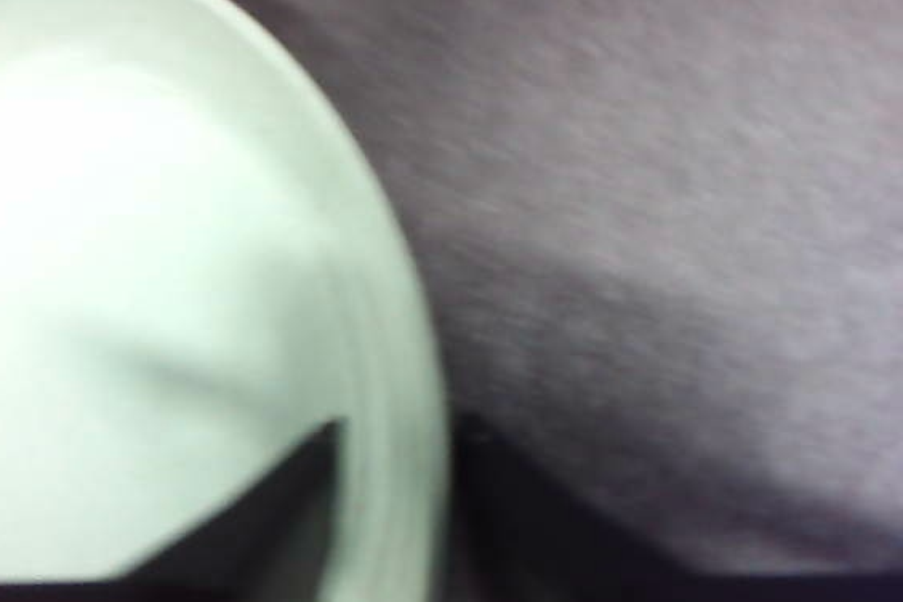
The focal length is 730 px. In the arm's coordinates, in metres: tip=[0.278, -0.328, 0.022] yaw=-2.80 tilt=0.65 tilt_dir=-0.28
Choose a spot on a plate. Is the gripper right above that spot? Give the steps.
Plate: pixel (119, 226)
Spot straight below the gripper: (402, 439)
Error right in the picture ≈ -0.064 m
Error up in the picture ≈ 0.042 m
Picture right, in the arm's axes = (cos(yaw), sin(yaw)) = (cos(-2.80), sin(-2.80)) = (-0.942, -0.335)
Picture up, in the arm's axes = (-sin(yaw), cos(yaw)) = (0.335, -0.942)
Move = error right · picture right + error up · picture up = -0.064 · (-0.942, -0.335) + 0.042 · (0.335, -0.942) = (0.074, -0.018) m
Goal = tip + move = (0.278, -0.328) + (0.074, -0.018) = (0.352, -0.346) m
Distance to move = √(0.074² + (-0.018)²) = 0.076 m
Lined up (within 0.02 m)? 0.076 ≥ 0.02, so no
